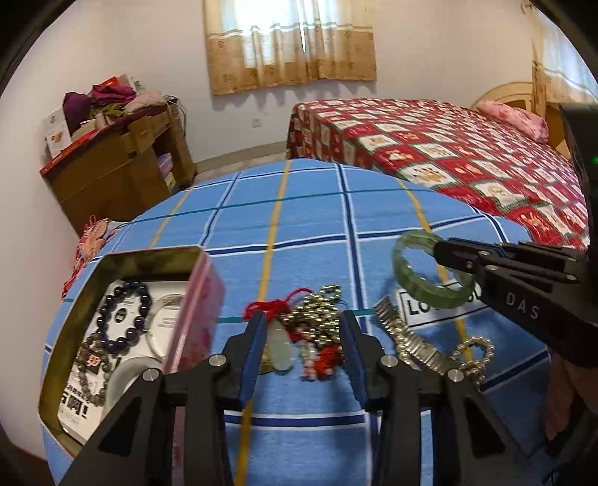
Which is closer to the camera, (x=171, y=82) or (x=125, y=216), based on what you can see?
(x=125, y=216)

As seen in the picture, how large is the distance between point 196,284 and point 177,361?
0.056 m

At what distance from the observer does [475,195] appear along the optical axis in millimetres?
275

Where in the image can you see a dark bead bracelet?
(123, 318)

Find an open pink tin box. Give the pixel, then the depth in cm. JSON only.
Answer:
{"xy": [198, 310], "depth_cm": 14.6}

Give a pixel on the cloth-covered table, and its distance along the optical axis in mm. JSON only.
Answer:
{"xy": [310, 232], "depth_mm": 229}

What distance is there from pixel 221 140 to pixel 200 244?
203.7 cm

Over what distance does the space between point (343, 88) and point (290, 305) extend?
7.476 ft

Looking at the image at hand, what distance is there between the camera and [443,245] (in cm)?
14.3

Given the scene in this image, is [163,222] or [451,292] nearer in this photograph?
[451,292]

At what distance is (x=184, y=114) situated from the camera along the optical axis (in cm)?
154.5

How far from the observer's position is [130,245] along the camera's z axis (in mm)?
248

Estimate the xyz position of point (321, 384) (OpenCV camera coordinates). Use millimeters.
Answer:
(13, 81, 132)

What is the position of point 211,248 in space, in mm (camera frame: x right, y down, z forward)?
(-95, -10, 231)

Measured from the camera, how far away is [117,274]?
0.660ft

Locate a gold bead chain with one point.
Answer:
(318,310)

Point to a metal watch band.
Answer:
(407, 340)

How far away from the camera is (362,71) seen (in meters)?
1.550

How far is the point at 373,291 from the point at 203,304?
0.430 ft

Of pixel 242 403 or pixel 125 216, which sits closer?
pixel 242 403

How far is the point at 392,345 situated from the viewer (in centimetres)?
14.4

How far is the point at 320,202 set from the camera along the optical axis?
0.259 metres
